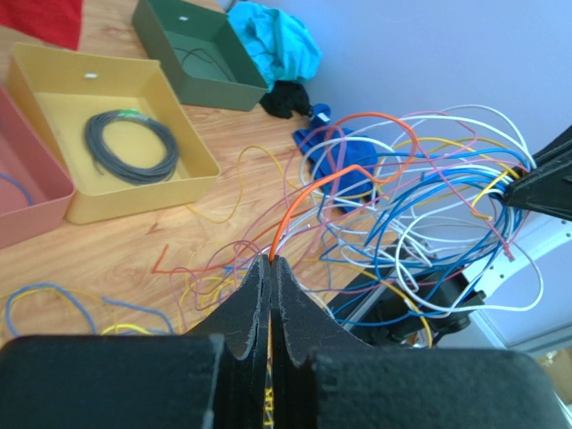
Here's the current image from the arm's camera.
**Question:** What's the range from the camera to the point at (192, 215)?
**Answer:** 19.9 inches from the camera.

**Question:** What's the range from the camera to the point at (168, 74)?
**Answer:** 23.7 inches from the camera.

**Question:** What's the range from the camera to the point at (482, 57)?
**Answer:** 27.7 inches from the camera.

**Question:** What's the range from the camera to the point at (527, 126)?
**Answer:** 27.3 inches from the camera.

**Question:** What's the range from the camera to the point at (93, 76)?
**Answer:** 19.2 inches from the camera.

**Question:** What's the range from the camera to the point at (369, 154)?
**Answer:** 31.1 inches from the camera.

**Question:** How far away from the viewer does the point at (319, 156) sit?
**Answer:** The depth is 29.7 inches.

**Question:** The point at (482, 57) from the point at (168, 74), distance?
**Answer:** That's roughly 21.7 inches.

